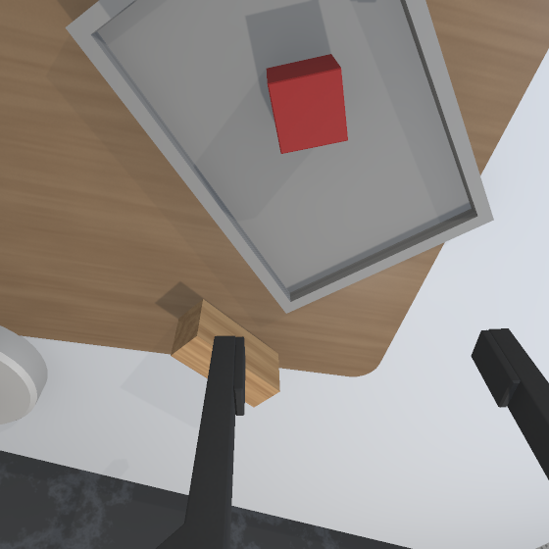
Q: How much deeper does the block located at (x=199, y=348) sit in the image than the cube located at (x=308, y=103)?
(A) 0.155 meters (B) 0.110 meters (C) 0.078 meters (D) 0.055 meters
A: C
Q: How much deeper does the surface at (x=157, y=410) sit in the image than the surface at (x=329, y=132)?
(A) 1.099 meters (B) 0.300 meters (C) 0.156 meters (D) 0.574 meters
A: C
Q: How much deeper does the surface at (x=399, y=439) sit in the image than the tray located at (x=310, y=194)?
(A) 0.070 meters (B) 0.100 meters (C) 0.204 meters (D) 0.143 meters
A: D
